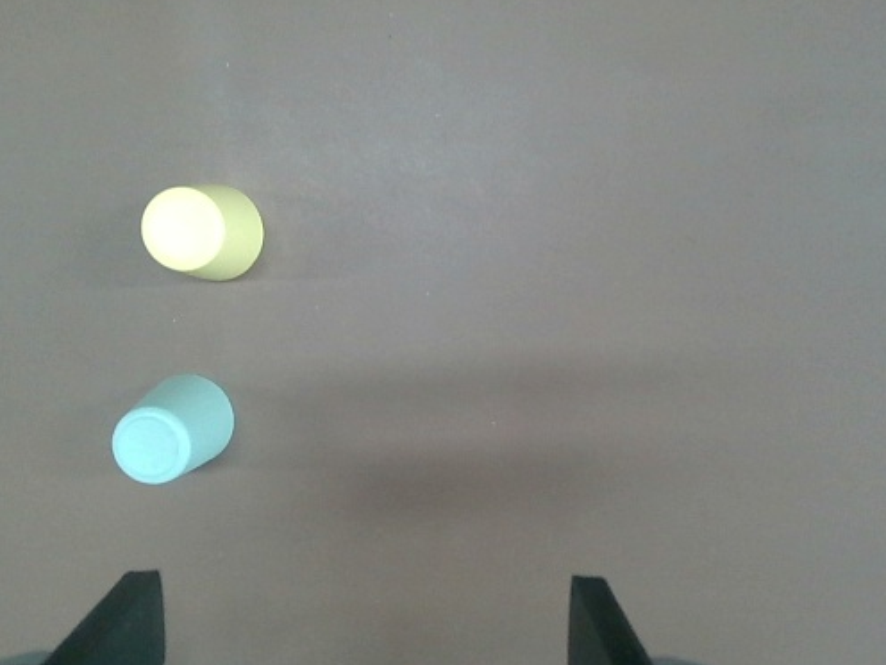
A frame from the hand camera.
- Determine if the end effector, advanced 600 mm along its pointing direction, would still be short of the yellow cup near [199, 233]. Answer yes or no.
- No.
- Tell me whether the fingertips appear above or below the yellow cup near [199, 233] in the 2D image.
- In the 2D image, the fingertips are below the yellow cup near [199, 233].
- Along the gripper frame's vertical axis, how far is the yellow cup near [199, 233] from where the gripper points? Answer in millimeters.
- Offset is 96 mm up.
